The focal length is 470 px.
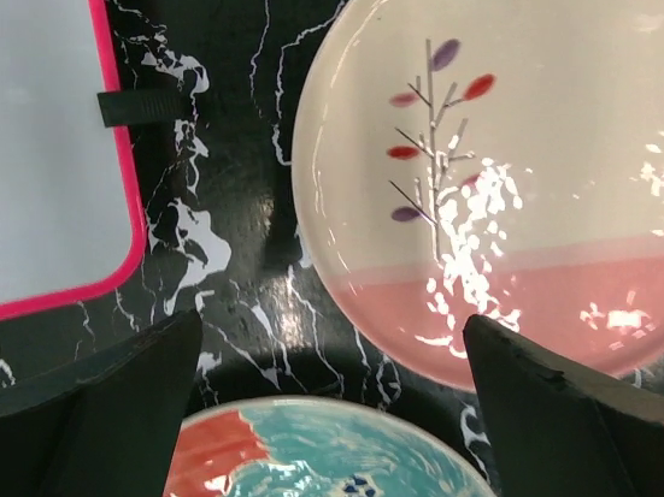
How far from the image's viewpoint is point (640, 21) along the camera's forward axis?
18.8 cm

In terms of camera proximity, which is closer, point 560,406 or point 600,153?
point 560,406

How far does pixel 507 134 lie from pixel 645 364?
0.415 feet

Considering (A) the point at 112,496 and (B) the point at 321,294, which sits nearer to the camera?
(A) the point at 112,496

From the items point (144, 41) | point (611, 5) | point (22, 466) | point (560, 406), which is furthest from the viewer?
point (144, 41)

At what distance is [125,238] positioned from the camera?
7.78 inches

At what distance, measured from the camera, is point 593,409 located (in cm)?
7.4

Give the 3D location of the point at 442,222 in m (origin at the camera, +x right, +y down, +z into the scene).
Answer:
(0.050, -0.012, 0.212)

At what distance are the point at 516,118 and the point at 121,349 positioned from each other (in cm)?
17.7

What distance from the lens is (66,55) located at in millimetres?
178

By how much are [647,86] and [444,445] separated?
17.9cm

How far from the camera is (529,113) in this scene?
200mm

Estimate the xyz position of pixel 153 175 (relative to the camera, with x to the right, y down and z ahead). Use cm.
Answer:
(-8.3, -3.4, 22.2)

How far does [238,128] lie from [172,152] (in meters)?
0.033

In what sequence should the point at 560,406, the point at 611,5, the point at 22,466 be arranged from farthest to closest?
the point at 611,5 > the point at 560,406 > the point at 22,466

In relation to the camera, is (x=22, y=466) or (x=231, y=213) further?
(x=231, y=213)

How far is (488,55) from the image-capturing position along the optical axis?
195 millimetres

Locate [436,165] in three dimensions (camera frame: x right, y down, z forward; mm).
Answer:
(46, -36, 207)

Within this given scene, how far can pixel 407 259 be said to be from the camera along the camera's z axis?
0.712ft

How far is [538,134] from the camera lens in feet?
0.662

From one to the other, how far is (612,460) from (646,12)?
19.3 cm

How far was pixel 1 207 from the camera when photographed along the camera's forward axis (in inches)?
6.77

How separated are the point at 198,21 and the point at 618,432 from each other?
0.213 meters
